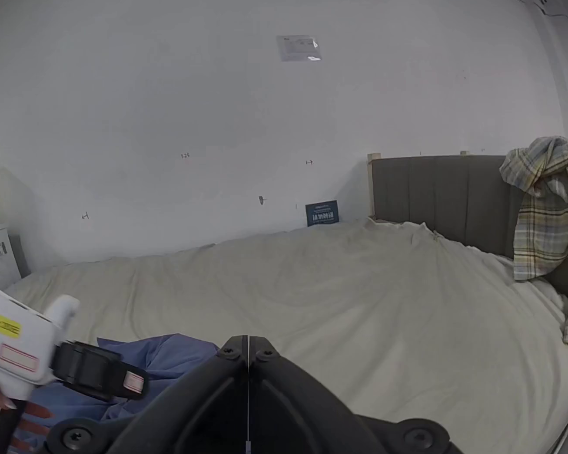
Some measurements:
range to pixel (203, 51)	100 cm
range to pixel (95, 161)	100 cm
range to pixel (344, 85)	118 cm
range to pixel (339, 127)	122 cm
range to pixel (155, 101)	101 cm
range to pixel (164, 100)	102 cm
